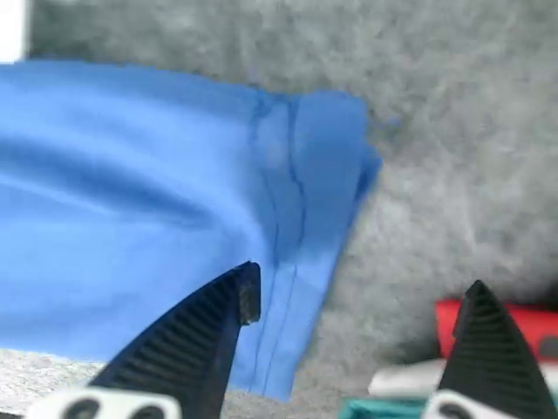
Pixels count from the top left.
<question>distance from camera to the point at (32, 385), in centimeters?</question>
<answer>approximately 22.3 centimeters</answer>
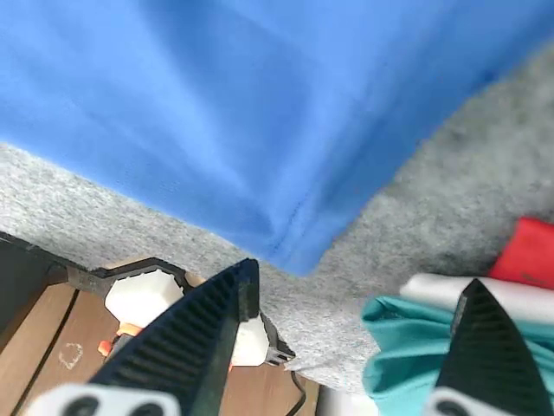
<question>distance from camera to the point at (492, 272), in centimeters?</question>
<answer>approximately 14.4 centimeters</answer>
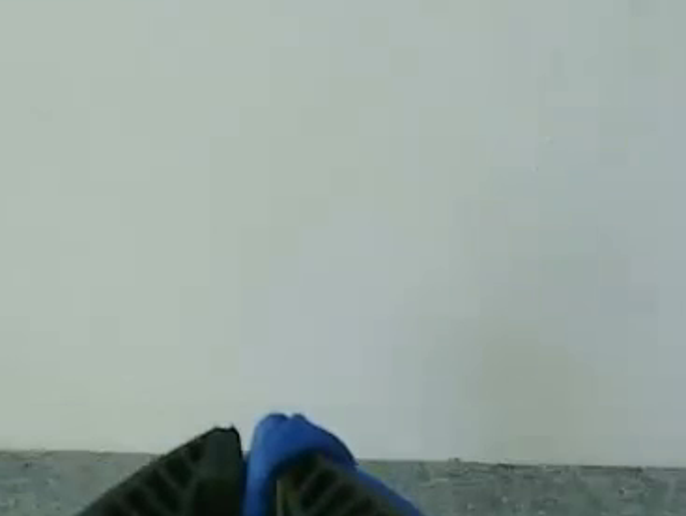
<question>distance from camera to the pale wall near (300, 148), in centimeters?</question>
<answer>approximately 37.1 centimeters</answer>
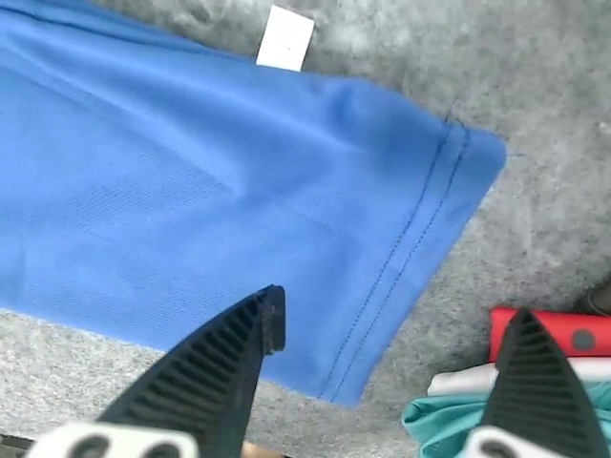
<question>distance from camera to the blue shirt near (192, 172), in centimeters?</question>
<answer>approximately 16.7 centimeters</answer>
